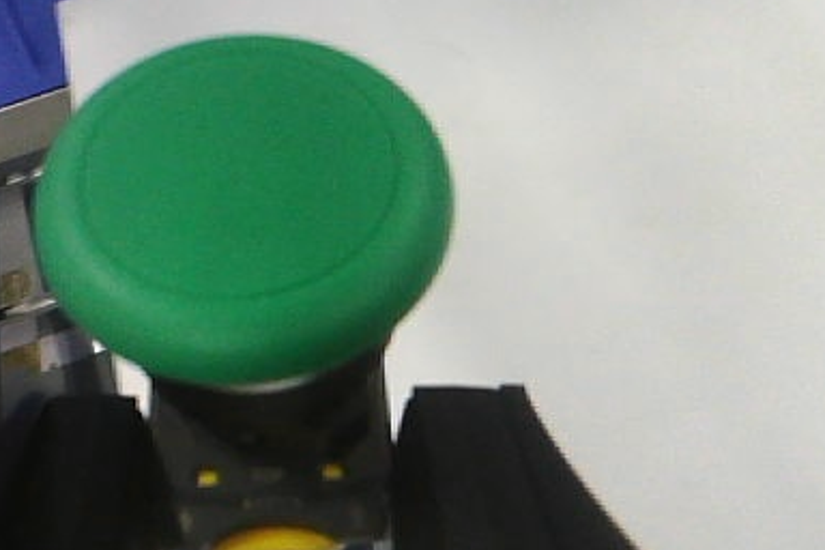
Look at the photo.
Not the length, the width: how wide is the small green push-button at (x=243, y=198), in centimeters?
3.7
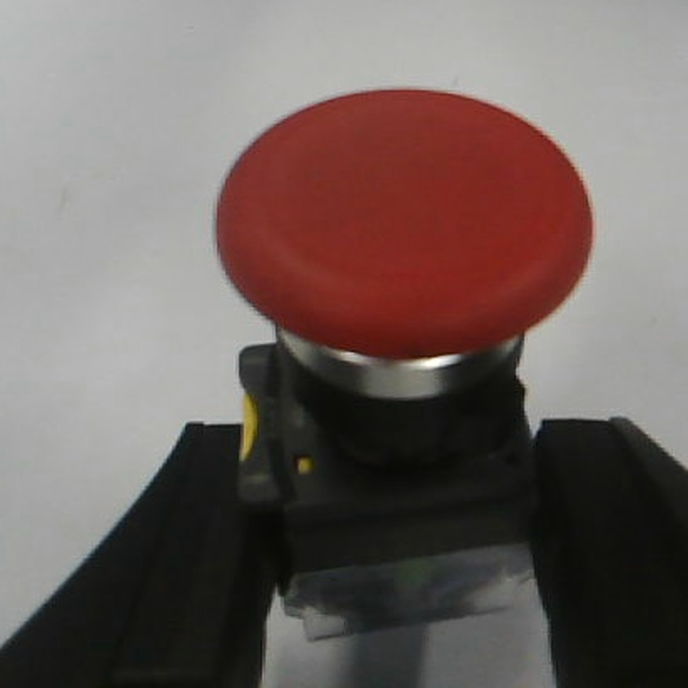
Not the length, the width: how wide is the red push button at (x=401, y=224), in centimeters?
3.8
